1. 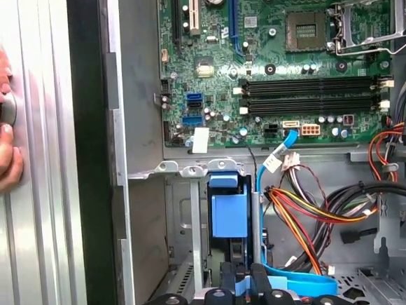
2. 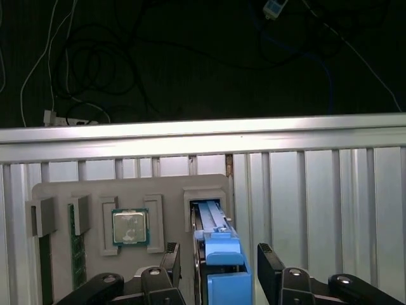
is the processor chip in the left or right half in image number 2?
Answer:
Left
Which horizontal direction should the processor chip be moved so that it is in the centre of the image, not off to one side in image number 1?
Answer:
Left
